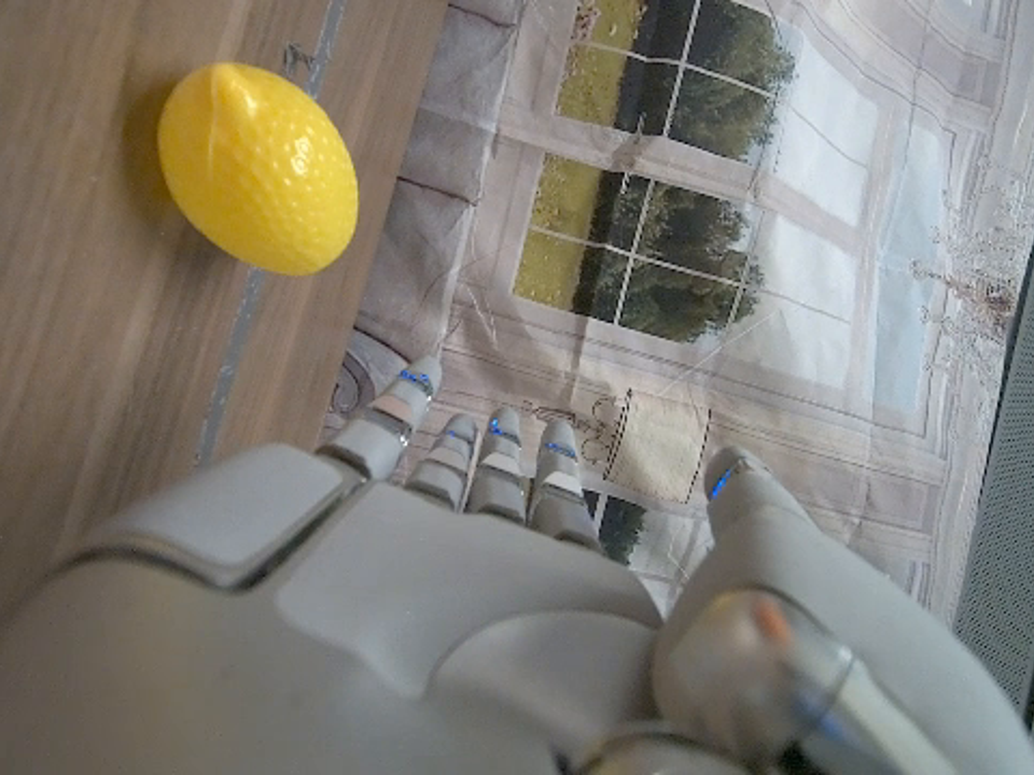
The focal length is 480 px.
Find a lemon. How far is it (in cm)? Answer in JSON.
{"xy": [259, 171], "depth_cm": 14.4}
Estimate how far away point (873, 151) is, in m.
0.59
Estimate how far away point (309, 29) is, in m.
0.23
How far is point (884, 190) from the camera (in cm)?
59.2
